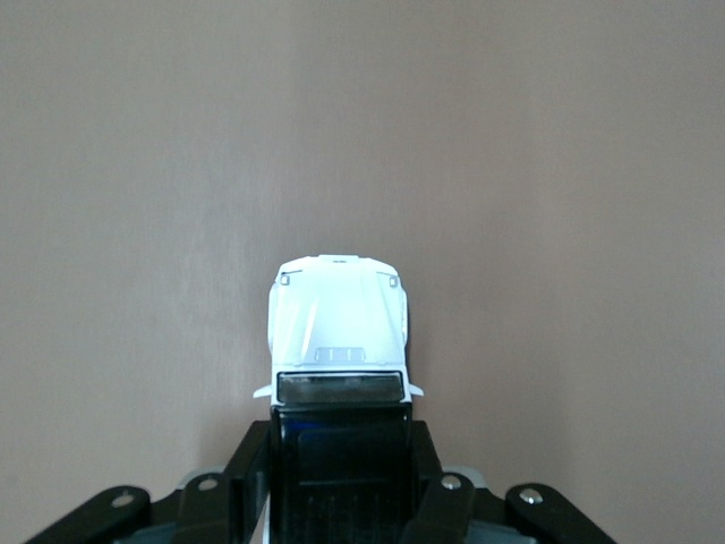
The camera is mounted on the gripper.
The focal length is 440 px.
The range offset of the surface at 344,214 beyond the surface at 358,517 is 5 cm.
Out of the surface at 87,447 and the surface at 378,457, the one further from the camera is the surface at 87,447.
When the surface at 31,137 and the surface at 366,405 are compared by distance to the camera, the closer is the surface at 366,405.
